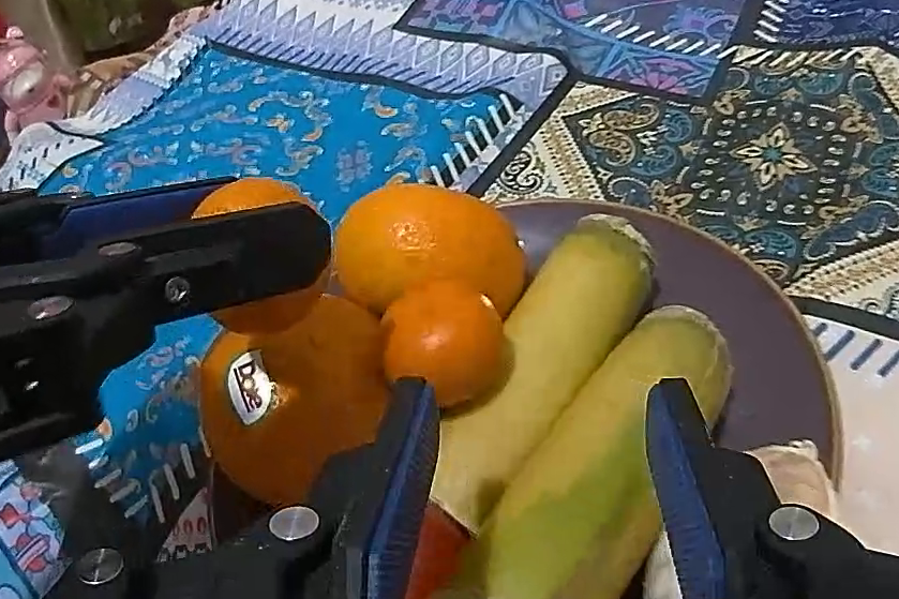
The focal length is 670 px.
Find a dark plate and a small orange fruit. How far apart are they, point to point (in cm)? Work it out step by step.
Dark plate: at (779, 401), depth ≈ 18.0 cm
Small orange fruit: at (439, 329), depth ≈ 17.0 cm
Difference in the image plane ≈ 9.9 cm
Depth difference = 18.0 − 17.0 = 1.0 cm
Total distance = √(difference in the image plane² + depth difference²) = √(9.9² + 1.0²) = 10.0 cm
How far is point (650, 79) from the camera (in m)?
0.342
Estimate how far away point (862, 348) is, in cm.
19.9
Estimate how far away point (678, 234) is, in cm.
23.4
